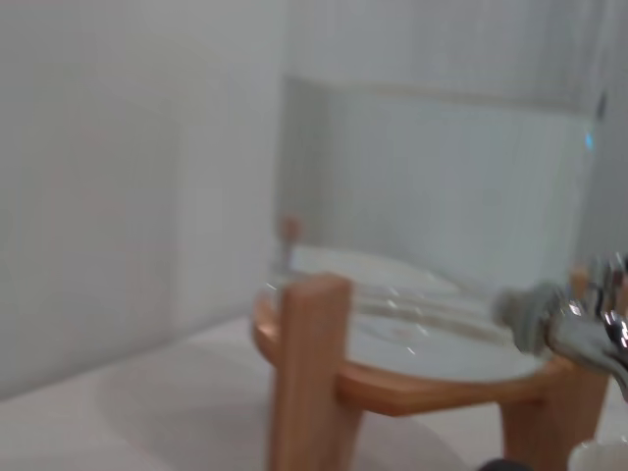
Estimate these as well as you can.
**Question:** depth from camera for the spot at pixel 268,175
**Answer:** The camera is 54.4 centimeters from the spot at pixel 268,175.

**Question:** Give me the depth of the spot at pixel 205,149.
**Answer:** That's 47.7 centimeters.

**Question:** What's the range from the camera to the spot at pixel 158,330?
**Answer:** The spot at pixel 158,330 sits about 48.6 centimeters away.

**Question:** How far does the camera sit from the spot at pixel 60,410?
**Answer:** 37.7 centimeters from the camera.

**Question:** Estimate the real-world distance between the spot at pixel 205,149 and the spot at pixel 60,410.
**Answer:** That's roughly 21.7 centimeters.

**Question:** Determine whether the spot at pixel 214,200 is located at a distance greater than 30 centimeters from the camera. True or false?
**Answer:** True

